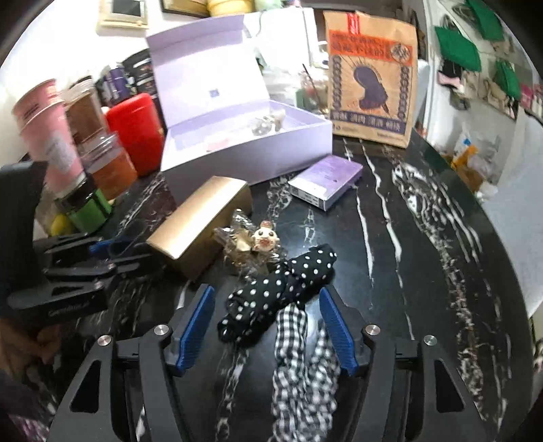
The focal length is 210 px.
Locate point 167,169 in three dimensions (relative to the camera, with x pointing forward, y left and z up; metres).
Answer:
(0.203, 0.110, 0.069)

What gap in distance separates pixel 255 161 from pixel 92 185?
0.250 metres

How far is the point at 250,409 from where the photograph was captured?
9.6cm

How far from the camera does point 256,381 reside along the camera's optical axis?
0.360 ft

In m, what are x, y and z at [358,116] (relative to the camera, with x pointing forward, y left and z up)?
(0.294, -0.157, 0.198)

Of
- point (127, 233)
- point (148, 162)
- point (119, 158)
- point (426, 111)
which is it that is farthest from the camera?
point (426, 111)

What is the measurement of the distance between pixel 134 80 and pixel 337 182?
48.1cm

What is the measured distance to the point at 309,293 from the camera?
150mm

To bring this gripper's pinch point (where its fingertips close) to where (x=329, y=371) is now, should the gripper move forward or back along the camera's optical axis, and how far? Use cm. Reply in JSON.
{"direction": "back", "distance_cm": 3.3}

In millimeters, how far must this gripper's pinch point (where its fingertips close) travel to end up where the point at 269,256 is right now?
34

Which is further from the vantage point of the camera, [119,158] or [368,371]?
[119,158]

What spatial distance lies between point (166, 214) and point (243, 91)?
12.15 inches

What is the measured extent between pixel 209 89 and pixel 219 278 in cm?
38.5

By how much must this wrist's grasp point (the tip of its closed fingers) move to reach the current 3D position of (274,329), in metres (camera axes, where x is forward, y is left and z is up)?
(0.005, -0.003, -0.031)

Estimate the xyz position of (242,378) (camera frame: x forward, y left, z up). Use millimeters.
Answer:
(112, 17, -96)

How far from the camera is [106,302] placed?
10.5 cm

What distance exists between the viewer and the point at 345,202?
0.699 ft

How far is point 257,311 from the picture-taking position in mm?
123

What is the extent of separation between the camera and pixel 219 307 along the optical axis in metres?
0.151

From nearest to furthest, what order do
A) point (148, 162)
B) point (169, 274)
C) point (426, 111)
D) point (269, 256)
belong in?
1. point (269, 256)
2. point (169, 274)
3. point (148, 162)
4. point (426, 111)

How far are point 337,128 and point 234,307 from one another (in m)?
0.340

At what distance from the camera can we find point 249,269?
0.538 ft

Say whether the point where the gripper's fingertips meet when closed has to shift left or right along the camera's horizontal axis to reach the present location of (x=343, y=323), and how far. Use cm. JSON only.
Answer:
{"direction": "right", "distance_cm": 3.2}

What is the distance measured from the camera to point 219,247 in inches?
7.34

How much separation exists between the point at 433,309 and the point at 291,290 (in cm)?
11.7

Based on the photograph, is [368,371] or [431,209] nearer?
[368,371]

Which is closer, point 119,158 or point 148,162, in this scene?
point 119,158
